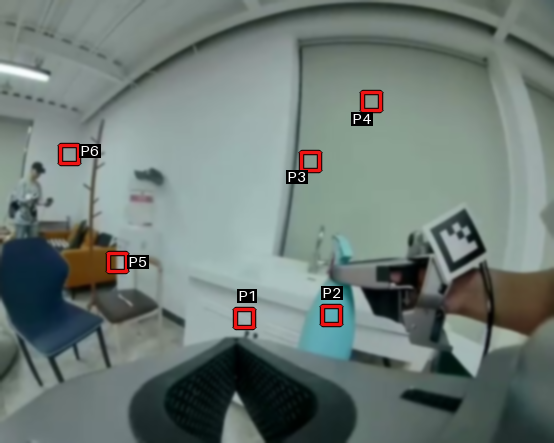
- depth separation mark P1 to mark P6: 148.2 cm
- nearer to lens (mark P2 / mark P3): Mark P2
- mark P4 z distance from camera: 115.6 cm
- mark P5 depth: 123.9 cm
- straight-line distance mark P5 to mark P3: 179.8 cm
